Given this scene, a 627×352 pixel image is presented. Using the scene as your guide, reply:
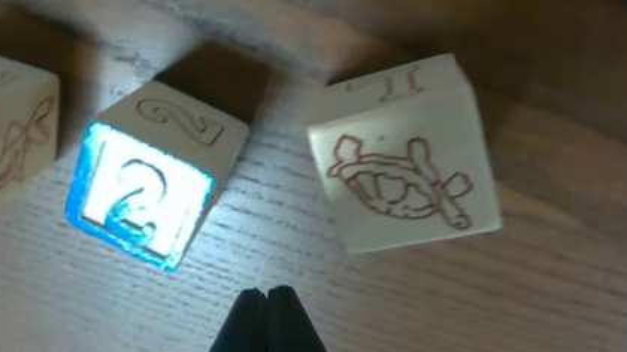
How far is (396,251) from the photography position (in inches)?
5.36

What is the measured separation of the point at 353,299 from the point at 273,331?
0.07 metres

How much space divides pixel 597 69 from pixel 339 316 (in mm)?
93

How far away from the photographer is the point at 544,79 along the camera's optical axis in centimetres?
11.2

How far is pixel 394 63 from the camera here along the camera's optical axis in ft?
0.37

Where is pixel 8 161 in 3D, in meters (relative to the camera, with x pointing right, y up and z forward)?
(-0.076, 0.003, 0.112)

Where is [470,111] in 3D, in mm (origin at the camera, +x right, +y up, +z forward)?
(27, 11, 86)

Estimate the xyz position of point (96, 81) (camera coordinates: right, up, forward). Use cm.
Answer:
(-5.8, 2.5, 12.3)

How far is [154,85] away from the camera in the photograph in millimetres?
119

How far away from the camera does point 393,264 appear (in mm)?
138

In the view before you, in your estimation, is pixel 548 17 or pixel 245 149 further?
pixel 245 149

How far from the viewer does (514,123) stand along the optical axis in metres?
0.12

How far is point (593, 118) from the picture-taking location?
0.375 feet

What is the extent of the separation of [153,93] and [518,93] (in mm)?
85

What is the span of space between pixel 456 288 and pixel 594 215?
0.04 m

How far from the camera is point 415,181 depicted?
0.09m

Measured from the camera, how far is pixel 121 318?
16.1 centimetres

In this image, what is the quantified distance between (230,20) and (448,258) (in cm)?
8.4

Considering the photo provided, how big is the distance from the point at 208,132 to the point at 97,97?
0.127 feet

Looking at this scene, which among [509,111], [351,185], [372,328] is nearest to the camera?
[351,185]

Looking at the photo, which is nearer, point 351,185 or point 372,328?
point 351,185

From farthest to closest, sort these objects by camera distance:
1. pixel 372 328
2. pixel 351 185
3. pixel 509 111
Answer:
pixel 372 328 > pixel 509 111 > pixel 351 185

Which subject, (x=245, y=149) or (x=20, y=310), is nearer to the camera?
(x=245, y=149)
